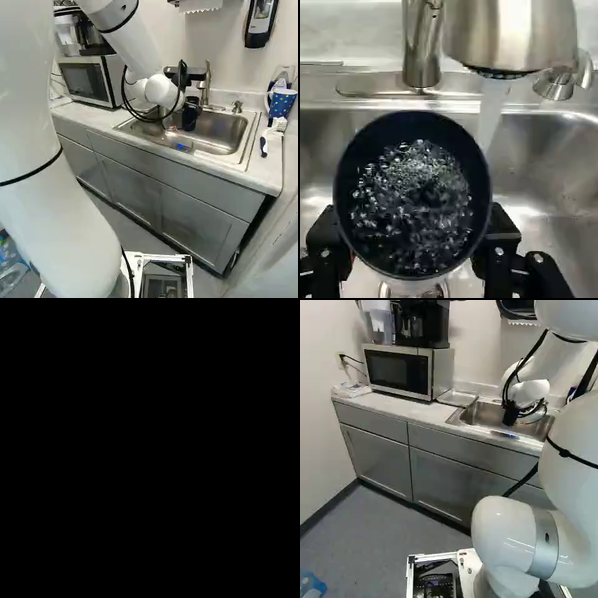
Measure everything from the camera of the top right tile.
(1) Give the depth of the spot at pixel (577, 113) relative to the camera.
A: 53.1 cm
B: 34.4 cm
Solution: B: 34.4 cm
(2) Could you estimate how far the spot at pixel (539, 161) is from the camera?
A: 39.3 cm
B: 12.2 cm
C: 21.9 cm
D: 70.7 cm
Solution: A: 39.3 cm
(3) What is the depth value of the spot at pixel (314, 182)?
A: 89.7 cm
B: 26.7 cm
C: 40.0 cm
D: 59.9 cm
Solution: C: 40.0 cm
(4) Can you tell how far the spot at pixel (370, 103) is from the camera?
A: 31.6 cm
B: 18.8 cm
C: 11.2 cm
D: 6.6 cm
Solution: A: 31.6 cm
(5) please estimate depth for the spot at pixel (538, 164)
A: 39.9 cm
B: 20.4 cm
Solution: A: 39.9 cm
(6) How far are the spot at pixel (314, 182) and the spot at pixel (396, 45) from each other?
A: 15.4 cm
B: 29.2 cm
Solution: B: 29.2 cm
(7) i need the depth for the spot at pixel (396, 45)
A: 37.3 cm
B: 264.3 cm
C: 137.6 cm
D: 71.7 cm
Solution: A: 37.3 cm
